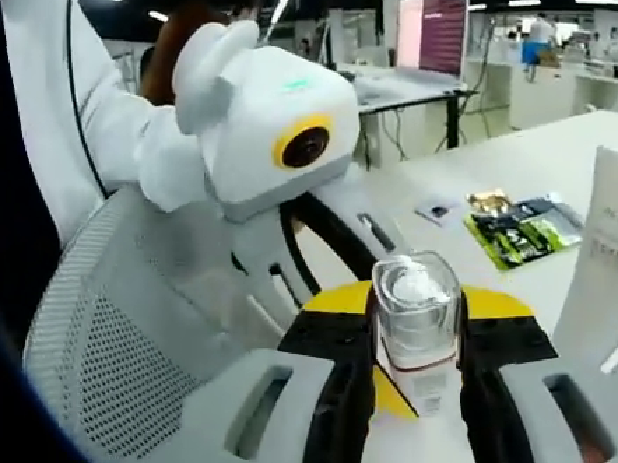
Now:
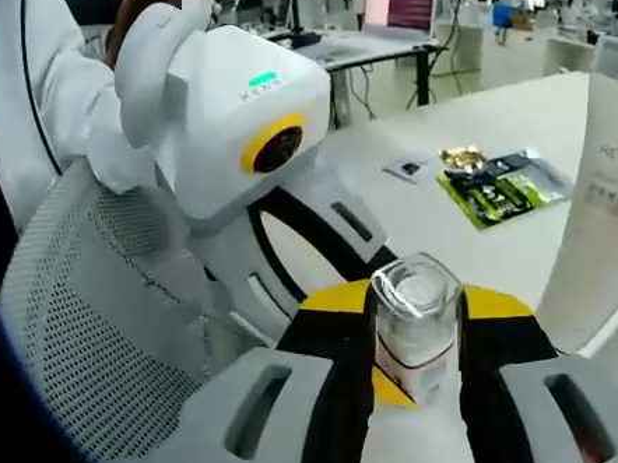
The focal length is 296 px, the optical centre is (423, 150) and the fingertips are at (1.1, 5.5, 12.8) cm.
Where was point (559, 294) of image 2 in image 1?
[567, 334]
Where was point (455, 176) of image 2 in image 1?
[481, 220]
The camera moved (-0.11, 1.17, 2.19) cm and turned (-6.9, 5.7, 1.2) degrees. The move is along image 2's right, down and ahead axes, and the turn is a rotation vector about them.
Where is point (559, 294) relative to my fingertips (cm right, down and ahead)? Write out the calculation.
In image 1: (567, 334)
Lens distortion: too large to triangulate
Depth by eye ~ 13.5 cm
Right of the camera ~ 7.4 cm
Down from the camera ~ 7.8 cm
From the fingertips = (right, down, depth) - fingertips = (7.4, 7.8, 13.5) - (1.1, 5.5, 12.8) = (6.3, 2.3, 0.7) cm
Between the fingers? no
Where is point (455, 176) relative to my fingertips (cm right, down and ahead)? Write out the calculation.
In image 1: (481, 220)
Lens distortion: small
Without the rotation = (481, 220) rotated by (6.9, -5.7, -1.2) degrees = (451, 182)
Parallax in y = 182 - 176 = 6 px, too small to triangulate
Depth by eye ~ 38.2 cm
Right of the camera = (x - centre x) * depth / focal length = (455 - 423) * 38.2 / 296 = 4.1 cm
Down from the camera = (y - centre y) * depth / focal length = (176 - 150) * 38.2 / 296 = 3.4 cm
From the fingertips = (right, down, depth) - fingertips = (4.1, 3.4, 38.2) - (1.1, 5.5, 12.8) = (3.0, -2.1, 25.4) cm
Between the fingers? no
